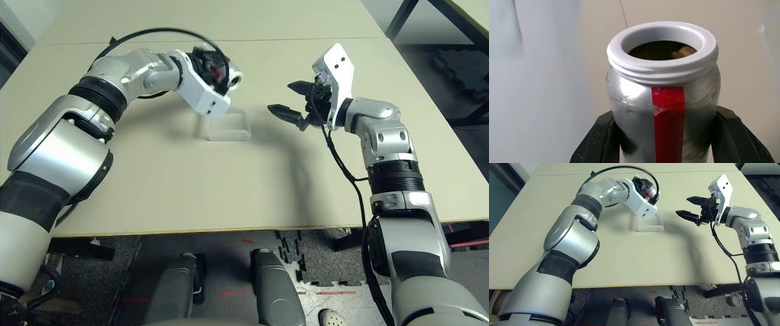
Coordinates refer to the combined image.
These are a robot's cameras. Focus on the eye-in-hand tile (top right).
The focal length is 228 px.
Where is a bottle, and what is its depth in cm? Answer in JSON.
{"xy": [662, 111], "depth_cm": 8.6}
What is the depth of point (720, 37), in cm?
24.7
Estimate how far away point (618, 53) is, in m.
0.087
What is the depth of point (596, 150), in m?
0.088
